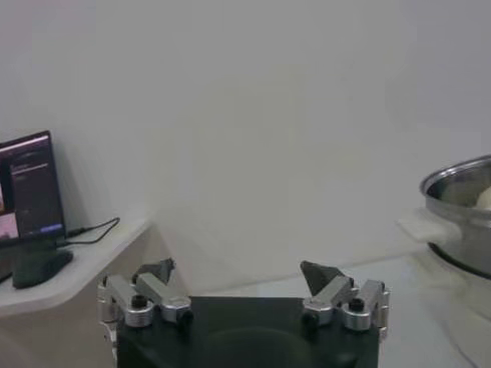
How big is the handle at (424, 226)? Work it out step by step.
Physical size ≈ 6.6 cm
Edges: (404, 216), (455, 242)
Apparent size = √((455 − 404)² + (242 − 216)²) = 57 px
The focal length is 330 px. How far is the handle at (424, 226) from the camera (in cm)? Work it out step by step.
Depth = focal length × physical size ÷ apparent size = 330 × 6.6 ÷ 57 = 38.2 cm
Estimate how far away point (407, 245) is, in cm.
69.7
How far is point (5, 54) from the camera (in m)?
0.774
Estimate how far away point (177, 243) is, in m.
0.779
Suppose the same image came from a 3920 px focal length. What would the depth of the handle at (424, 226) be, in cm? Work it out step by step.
Depth = focal length × physical size ÷ apparent size = 3920 × 6.6 ÷ 57 = 453.9 cm
